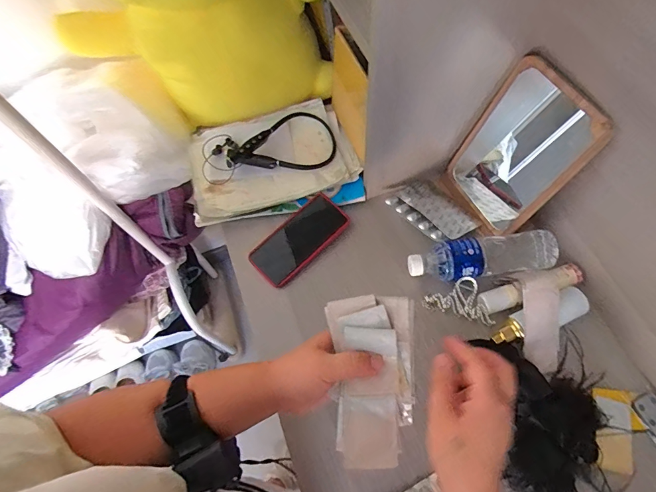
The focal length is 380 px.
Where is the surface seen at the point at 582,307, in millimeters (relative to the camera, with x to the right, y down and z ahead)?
(369, 90, 517)

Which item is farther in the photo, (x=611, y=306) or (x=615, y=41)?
(x=611, y=306)

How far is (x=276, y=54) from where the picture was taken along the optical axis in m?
0.64

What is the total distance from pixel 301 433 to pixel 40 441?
273mm

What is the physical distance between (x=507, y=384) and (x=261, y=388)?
0.23 meters

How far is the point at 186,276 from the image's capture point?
105.9 centimetres

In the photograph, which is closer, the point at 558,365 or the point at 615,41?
the point at 615,41

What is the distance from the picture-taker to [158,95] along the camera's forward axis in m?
0.69

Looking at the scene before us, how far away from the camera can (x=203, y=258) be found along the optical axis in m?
1.36

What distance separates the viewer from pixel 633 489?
1.556ft

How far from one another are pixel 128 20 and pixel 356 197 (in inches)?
16.31

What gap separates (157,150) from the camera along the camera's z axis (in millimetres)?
675

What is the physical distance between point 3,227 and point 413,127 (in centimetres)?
76.0

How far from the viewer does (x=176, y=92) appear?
67.8 cm

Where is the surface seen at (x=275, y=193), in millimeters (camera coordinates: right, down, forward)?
(-85, -87, 639)

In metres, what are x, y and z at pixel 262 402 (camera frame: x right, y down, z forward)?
(-0.061, 0.151, 0.372)

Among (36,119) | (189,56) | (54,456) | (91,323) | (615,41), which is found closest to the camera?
(54,456)

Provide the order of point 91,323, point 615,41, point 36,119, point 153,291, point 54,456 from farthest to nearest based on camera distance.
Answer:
point 153,291 > point 91,323 > point 36,119 > point 615,41 > point 54,456

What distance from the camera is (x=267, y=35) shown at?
598 millimetres

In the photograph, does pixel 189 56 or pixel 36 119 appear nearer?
pixel 189 56

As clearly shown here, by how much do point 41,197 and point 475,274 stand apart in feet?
2.51

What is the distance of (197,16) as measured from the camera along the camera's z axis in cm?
53.1

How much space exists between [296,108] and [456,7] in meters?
0.34
